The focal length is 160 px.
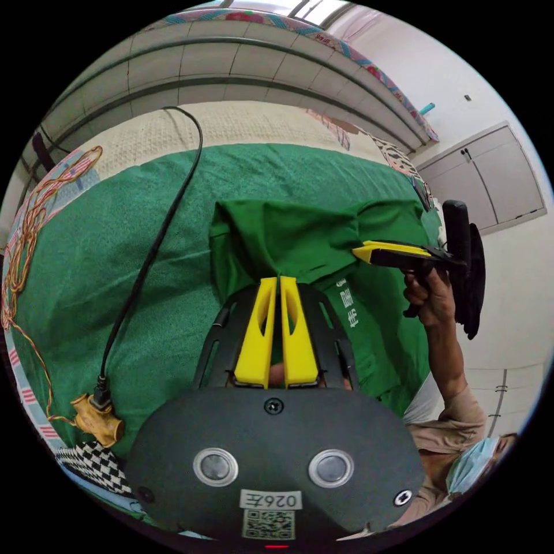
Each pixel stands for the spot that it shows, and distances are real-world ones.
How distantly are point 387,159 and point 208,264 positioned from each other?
84.7cm

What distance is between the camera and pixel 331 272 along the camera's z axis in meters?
0.260

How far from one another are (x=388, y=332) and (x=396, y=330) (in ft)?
0.143

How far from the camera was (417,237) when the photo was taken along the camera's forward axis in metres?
0.463

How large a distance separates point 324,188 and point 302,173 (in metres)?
0.052

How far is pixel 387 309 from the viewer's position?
13.09 inches

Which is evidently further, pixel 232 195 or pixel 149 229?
pixel 232 195

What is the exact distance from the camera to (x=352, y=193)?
31.3 cm

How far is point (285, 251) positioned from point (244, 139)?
252 millimetres

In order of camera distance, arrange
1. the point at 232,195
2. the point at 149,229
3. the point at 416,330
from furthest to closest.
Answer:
the point at 416,330 > the point at 232,195 > the point at 149,229

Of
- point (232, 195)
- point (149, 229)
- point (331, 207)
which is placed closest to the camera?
point (149, 229)

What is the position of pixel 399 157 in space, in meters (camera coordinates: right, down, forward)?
(0.697, -0.734, 0.620)

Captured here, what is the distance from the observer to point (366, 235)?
0.332 m

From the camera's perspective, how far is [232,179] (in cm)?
21.2

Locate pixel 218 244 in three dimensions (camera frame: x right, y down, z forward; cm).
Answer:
(-7.8, -4.8, 19.3)

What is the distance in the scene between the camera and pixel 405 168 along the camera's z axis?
0.617m

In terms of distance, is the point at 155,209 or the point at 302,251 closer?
the point at 155,209

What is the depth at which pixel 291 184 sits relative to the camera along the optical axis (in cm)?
25.1

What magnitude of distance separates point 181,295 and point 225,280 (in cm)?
6.4

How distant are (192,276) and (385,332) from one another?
40.3 cm

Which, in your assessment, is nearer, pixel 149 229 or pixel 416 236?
pixel 149 229

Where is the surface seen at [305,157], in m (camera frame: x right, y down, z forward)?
(0.053, -0.262, 0.278)

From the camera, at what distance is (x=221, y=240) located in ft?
0.638
